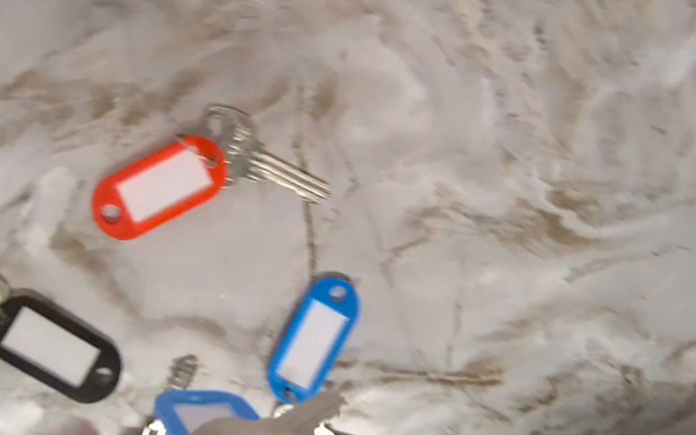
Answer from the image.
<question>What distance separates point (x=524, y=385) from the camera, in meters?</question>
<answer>roughly 0.260 meters</answer>
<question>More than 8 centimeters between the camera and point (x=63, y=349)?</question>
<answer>yes</answer>
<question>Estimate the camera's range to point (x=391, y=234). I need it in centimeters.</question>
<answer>roughly 23.0 centimeters</answer>
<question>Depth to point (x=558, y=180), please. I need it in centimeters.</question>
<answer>roughly 24.9 centimeters</answer>
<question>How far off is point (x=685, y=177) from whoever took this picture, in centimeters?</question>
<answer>roughly 26.8 centimeters</answer>
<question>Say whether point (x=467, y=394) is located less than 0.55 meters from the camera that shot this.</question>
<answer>yes</answer>
